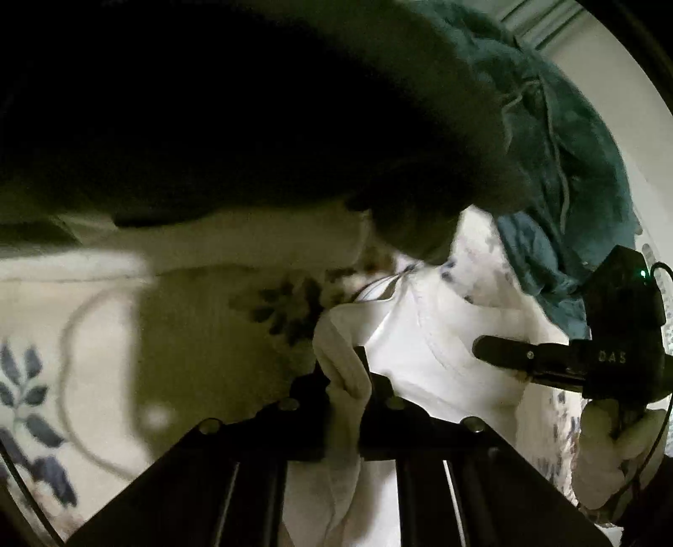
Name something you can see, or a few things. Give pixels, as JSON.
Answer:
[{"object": "white garment", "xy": [425, 337]}]

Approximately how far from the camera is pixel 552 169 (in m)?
0.340

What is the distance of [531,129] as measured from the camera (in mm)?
338

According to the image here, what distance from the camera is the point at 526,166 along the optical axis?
347 mm

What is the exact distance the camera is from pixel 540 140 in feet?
1.114
